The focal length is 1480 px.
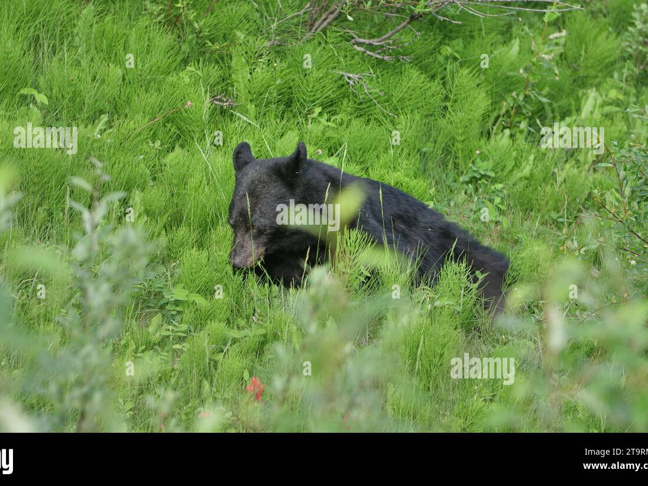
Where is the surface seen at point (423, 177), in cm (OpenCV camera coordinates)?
(91, -60, 1358)

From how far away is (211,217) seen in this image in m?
11.3

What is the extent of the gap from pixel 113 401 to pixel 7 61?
19.1ft

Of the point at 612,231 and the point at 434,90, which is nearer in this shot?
the point at 612,231

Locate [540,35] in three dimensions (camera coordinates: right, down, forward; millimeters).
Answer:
(2341, -2245, 16057)

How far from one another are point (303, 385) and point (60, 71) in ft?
19.5

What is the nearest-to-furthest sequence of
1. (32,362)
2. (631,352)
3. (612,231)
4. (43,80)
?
(631,352), (32,362), (612,231), (43,80)

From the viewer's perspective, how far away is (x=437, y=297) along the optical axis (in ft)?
32.0

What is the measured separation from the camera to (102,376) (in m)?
5.28

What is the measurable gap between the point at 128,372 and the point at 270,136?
5.32 meters

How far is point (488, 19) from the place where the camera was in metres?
16.0

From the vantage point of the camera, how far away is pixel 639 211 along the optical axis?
955cm

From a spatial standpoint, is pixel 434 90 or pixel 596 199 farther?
pixel 434 90

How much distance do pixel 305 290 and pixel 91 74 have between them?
419cm

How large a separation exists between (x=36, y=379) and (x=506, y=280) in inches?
183

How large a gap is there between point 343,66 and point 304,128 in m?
1.16

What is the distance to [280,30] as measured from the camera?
14.6 meters

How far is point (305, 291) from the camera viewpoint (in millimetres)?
9531

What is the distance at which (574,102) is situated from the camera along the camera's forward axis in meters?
15.6

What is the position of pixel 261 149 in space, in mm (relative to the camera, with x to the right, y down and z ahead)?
(-544, -817, 12901)

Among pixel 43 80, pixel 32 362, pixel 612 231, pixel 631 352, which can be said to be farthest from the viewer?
pixel 43 80

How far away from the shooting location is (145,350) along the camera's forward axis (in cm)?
893
